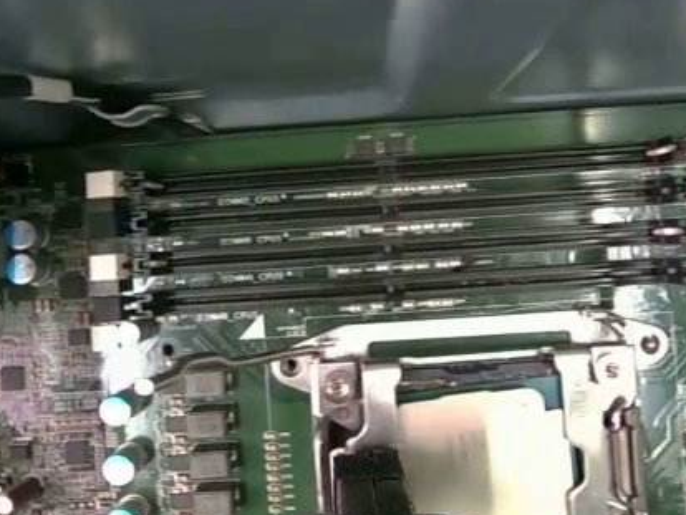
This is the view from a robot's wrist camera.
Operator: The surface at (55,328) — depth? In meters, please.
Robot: About 0.175 meters.
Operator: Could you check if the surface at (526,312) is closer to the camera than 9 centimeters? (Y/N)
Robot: N.
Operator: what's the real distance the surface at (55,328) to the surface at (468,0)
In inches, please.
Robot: About 5.4 inches.
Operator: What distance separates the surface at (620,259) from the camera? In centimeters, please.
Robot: About 17.1 centimeters.
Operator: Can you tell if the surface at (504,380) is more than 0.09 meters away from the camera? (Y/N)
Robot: Y.
